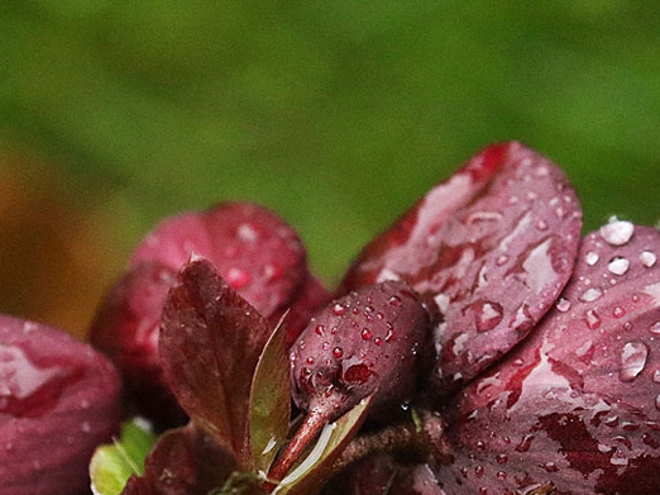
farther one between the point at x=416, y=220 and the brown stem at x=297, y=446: The point at x=416, y=220
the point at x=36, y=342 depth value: 257 millimeters
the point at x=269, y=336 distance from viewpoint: 233 millimeters
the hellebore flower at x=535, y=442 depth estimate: 246 millimeters
